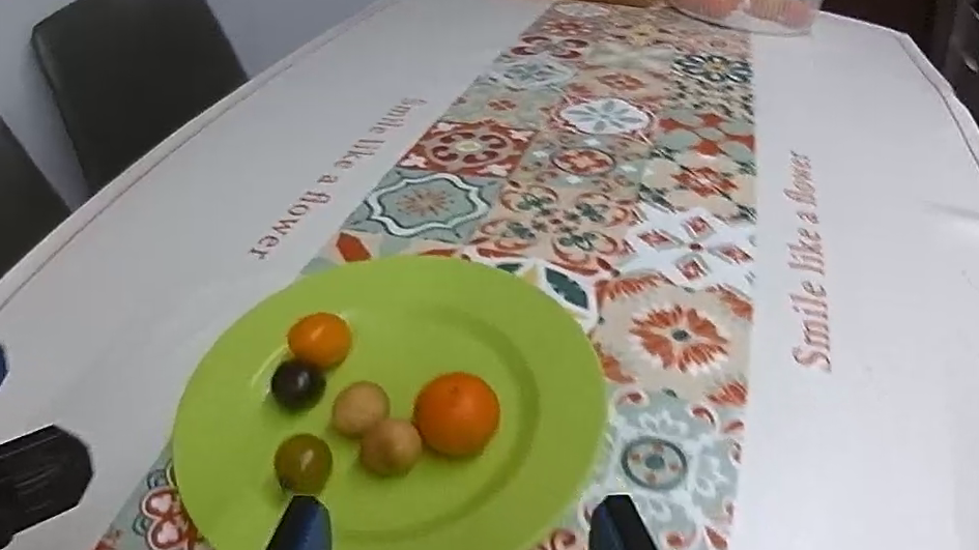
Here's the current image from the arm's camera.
If a hook dragged the smaller orange seen at (321, 337) horizontally until it reached the nearer side edge of the picture, would it move right or left? -> left
Is the smaller orange seen at (321, 337) neither right of the centre nor in the exact middle of the photo? -> yes
